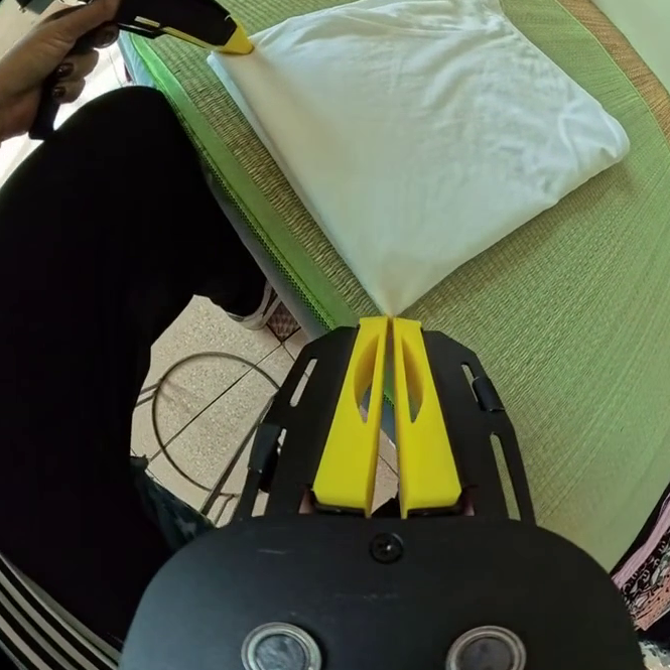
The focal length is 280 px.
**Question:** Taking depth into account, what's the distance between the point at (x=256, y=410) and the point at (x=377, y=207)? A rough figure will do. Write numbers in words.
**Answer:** sixty-seven centimetres

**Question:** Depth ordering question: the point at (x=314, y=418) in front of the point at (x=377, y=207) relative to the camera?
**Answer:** yes

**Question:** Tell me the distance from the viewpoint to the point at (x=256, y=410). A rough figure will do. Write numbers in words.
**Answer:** seventy-four centimetres

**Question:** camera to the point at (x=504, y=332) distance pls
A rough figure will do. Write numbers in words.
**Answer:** nineteen centimetres

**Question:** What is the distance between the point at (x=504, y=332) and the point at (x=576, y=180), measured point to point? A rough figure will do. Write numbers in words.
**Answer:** nineteen centimetres

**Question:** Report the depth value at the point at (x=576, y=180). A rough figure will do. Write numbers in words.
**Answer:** nineteen centimetres

